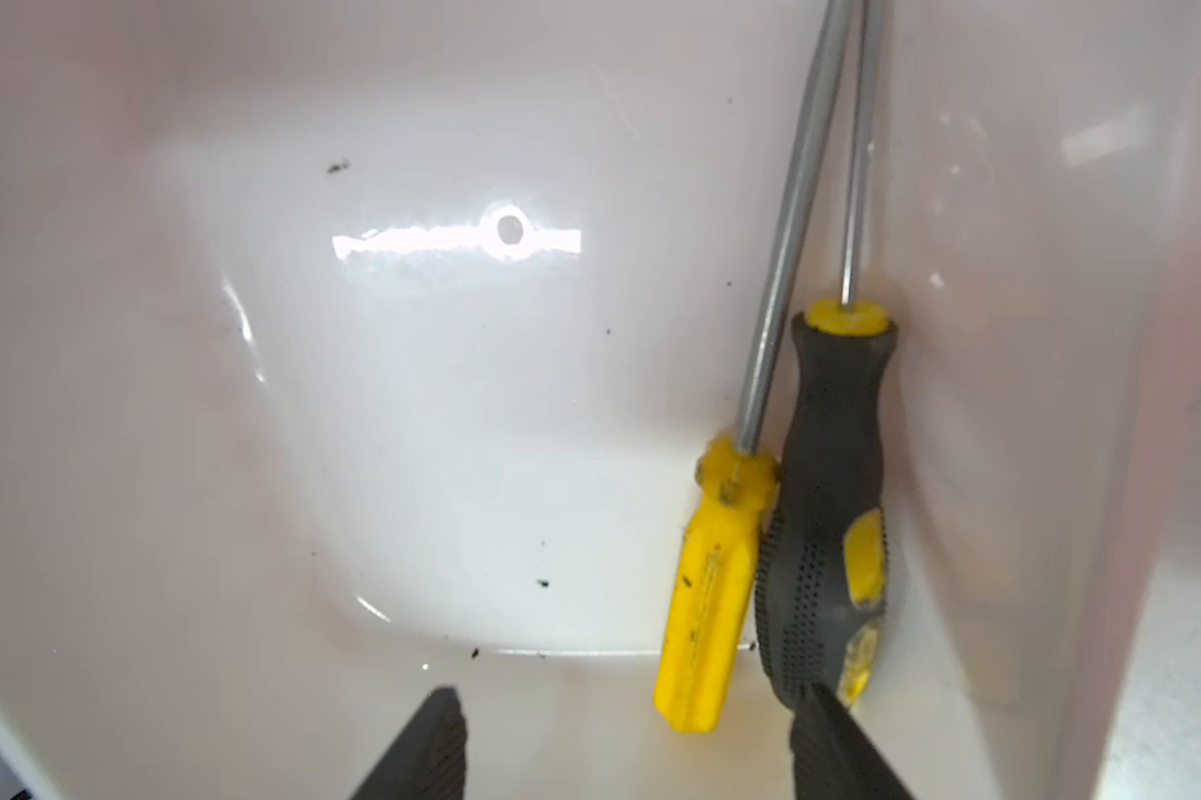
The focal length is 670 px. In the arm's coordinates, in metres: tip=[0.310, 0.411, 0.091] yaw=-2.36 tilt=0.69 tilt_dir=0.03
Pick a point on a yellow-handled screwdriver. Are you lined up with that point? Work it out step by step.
Yellow-handled screwdriver: at (709, 572)
Spot straight below the gripper: (763, 612)
Offset right in the picture: about -0.010 m
Offset up in the picture: about 0.007 m
Picture right, in the arm's axes = (cos(yaw), sin(yaw)) = (cos(-2.36), sin(-2.36)) = (-0.710, -0.704)
Picture up, in the arm's axes = (-sin(yaw), cos(yaw)) = (0.704, -0.710)
Move = offset right * picture right + offset up * picture up = -0.010 * (-0.710, -0.704) + 0.007 * (0.704, -0.710) = (0.012, 0.002) m
New position = tip + move = (0.310, 0.411) + (0.012, 0.002) = (0.322, 0.413) m
Length of the move = sqrt(0.012^2 + 0.002^2) = 0.012 m
Lined up (within 0.02 m)? 0.012 < 0.02, so yes
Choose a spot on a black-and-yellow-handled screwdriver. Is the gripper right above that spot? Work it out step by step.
Black-and-yellow-handled screwdriver: at (828, 468)
Spot straight below the gripper: (763, 612)
Offset right in the picture: about 0.013 m
Offset up in the picture: about 0.028 m
Picture right, in the arm's axes = (cos(yaw), sin(yaw)) = (cos(-2.36), sin(-2.36)) = (-0.710, -0.704)
Picture up, in the arm's axes = (-sin(yaw), cos(yaw)) = (0.704, -0.710)
Move = offset right * picture right + offset up * picture up = 0.013 * (-0.710, -0.704) + 0.028 * (0.704, -0.710) = (0.010, -0.029) m
New position = tip + move = (0.310, 0.411) + (0.010, -0.029) = (0.320, 0.382) m
Length of the move = sqrt(0.010^2 + (-0.029)^2) = 0.031 m
Lined up (within 0.02 m)? 0.031 >= 0.02, so no
